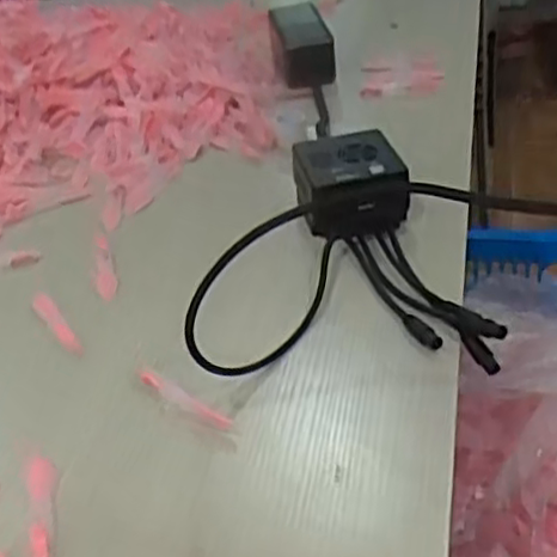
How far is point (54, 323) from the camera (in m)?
0.557
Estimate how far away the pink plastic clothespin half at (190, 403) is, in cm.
48.5
